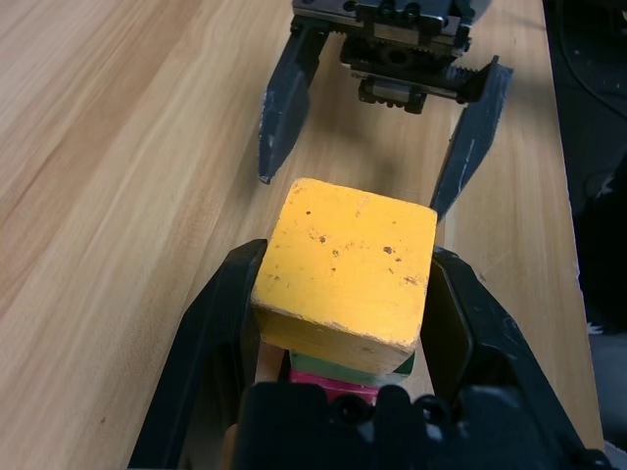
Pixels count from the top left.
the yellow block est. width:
4 centimetres
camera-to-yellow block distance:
9 centimetres
